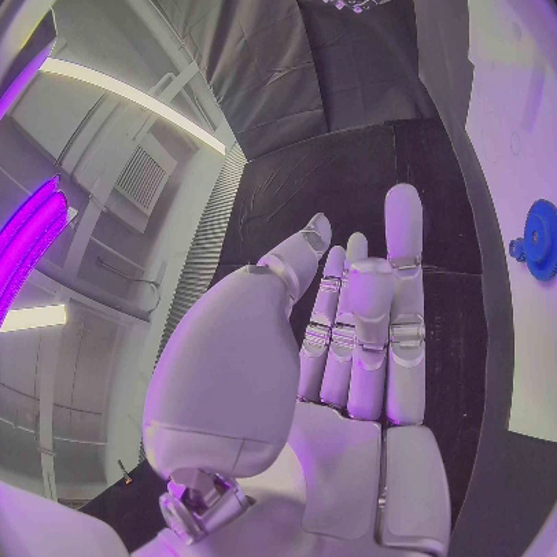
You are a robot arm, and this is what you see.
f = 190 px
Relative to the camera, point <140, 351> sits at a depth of 124cm.
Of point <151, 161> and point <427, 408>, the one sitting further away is point <151, 161>.
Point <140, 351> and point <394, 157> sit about 204cm from each other.
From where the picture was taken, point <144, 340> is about 126cm away.
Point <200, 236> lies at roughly 128cm from the camera.
